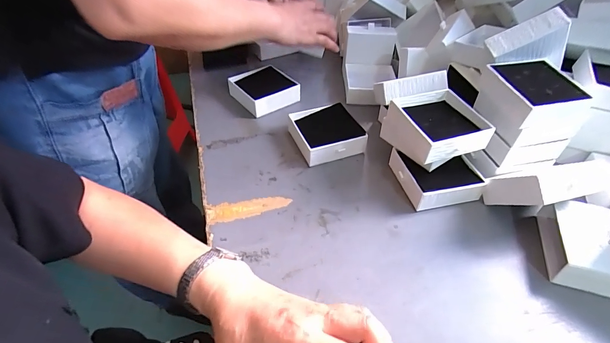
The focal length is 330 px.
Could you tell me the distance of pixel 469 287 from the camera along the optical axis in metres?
0.331

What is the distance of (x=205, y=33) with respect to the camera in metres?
0.368

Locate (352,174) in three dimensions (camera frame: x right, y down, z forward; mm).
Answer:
(65, 4, 444)

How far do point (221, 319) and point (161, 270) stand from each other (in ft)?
0.248

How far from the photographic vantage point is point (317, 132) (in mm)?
500

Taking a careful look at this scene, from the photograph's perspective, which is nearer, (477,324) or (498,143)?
(477,324)

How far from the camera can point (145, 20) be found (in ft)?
1.022

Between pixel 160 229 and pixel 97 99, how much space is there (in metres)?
0.280

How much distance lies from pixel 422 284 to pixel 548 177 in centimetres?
17.6

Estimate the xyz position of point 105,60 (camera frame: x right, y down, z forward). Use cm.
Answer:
(-27.7, -15.4, 47.3)

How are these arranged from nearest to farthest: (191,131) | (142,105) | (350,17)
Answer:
1. (142,105)
2. (350,17)
3. (191,131)

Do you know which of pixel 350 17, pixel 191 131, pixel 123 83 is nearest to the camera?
pixel 123 83

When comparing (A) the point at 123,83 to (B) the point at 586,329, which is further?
(A) the point at 123,83

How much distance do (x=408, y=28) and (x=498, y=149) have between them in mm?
354

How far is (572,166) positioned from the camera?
35.1 centimetres

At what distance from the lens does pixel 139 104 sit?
0.559 meters

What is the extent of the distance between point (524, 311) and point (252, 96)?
1.451 ft

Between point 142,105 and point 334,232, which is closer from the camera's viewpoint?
point 334,232

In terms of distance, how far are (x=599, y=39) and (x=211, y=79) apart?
0.600 metres

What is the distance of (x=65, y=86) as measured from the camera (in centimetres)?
44.3

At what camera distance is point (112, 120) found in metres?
0.516

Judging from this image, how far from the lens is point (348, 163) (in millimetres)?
465

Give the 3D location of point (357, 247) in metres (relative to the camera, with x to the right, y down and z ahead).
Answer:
(0.058, 0.083, 0.360)
